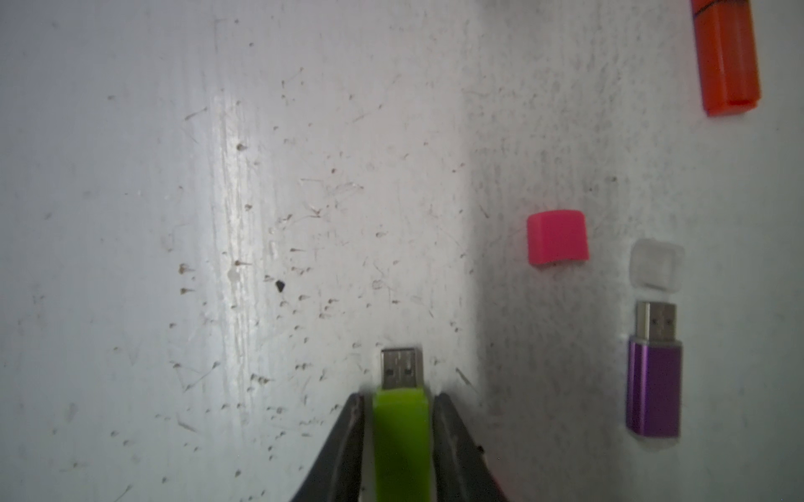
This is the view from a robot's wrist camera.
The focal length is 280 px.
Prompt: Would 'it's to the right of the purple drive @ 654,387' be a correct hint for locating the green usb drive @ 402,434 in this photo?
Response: No

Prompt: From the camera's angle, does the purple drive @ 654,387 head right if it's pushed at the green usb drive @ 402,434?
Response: No

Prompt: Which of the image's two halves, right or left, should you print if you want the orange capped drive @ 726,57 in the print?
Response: Right

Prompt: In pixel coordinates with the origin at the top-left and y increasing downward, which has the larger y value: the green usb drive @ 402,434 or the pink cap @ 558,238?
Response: The green usb drive

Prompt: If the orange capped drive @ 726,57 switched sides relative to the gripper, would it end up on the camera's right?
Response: No

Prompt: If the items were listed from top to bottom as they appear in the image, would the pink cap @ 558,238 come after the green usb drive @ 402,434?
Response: No

